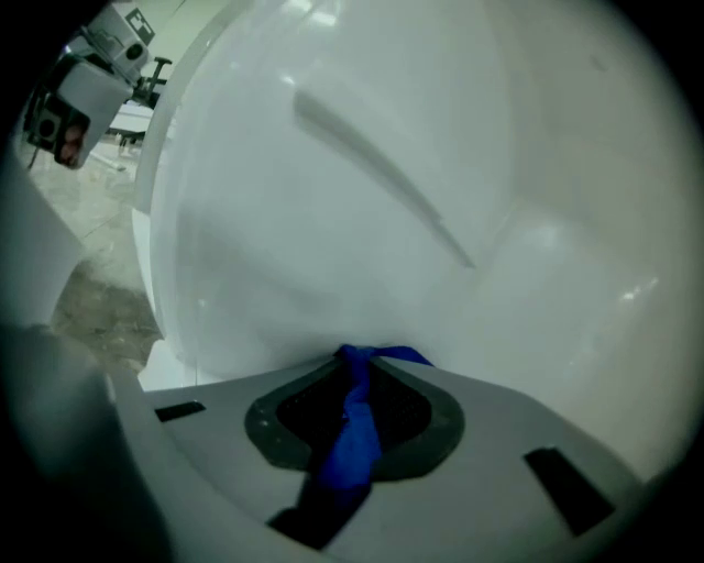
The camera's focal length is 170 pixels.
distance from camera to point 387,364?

~0.095 m

